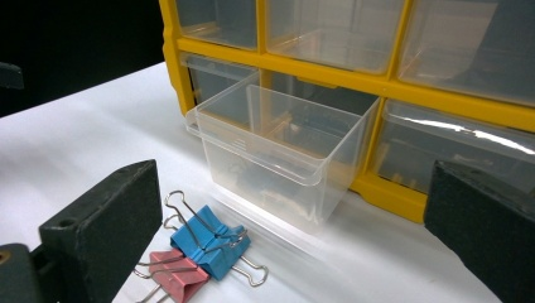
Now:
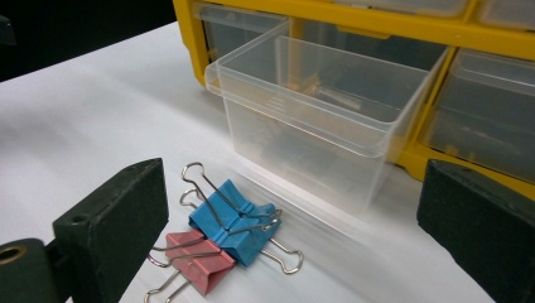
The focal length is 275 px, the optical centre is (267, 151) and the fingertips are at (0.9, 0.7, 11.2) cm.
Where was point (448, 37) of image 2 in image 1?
[377, 89]
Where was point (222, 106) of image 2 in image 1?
[202, 143]
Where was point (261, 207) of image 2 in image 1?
[233, 229]
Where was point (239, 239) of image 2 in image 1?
[212, 255]
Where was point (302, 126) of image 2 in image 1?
[259, 162]
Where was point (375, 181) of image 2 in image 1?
[321, 205]
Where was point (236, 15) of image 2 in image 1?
[216, 65]
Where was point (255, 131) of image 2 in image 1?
[232, 163]
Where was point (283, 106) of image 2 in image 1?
[245, 146]
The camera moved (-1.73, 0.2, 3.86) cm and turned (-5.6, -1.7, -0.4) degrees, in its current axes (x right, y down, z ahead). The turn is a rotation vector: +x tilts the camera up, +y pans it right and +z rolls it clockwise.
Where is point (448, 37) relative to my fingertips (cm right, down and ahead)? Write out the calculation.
In image 1: (377, 89)
Lens distortion: small
Without the rotation = (377, 89) rotated by (5.6, 1.7, 0.4) degrees = (390, 60)
Parallax in x = 390 - 448 = -58 px
Pixels from centre = 390 - 267 = 123 px
Depth = (focal length · move right - pixels from centre · move ahead) / parallax = (275 · (-1.73) - 123 · 3.86) / (-58) = (-475.75 - 474.78) / (-58) = -950.53 / (-58) = 16.4 cm
Right of the camera = (x - centre x) · depth / focal length = (448 - 267) · 16.4 / 275 = 10.8 cm
Down from the camera = (y - centre y) · depth / focal length = (37 - 151) · 16.4 / 275 = -6.8 cm
Offset = (right, down, depth) - fingertips = (10.8, -6.8, 16.4) - (0.9, 0.7, 11.2) = (9.9, -7.5, 5.2) cm
Is that point where the fingertips would close? no
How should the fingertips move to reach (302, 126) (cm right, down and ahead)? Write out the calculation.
In image 1: (259, 162)
Lens distortion: small
Without the rotation = (259, 162) rotated by (5.6, 1.7, 0.4) degrees = (267, 135)
Parallax in x = 267 - 302 = -35 px
Pixels from centre = 267 - 267 = 0 px
Depth = (focal length · move right - pixels from centre · move ahead) / parallax = (275 · (-1.73) - 0 · 3.86) / (-35) = (-475.75 - 0) / (-35) = -475.75 / (-35) = 13.6 cm
Right of the camera = (x - centre x) · depth / focal length = (302 - 267) · 13.6 / 275 = 1.7 cm
Down from the camera = (y - centre y) · depth / focal length = (126 - 151) · 13.6 / 275 = -1.2 cm
Offset = (right, down, depth) - fingertips = (1.7, -1.2, 13.6) - (0.9, 0.7, 11.2) = (0.8, -1.9, 2.4) cm
Is that point where the fingertips would close? no
